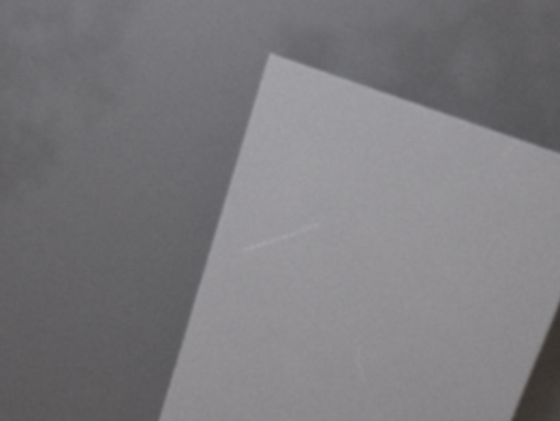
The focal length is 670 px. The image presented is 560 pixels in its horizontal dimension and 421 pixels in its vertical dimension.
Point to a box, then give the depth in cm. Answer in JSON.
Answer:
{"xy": [378, 292], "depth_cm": 19.6}

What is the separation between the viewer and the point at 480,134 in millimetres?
187

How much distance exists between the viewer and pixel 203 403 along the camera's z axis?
0.208 metres

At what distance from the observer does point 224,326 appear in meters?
0.204

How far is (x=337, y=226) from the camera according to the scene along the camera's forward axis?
0.196m

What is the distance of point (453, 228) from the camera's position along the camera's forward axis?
19.1 centimetres

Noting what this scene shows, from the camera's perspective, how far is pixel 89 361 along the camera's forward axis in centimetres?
23.4

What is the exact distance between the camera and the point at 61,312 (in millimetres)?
233
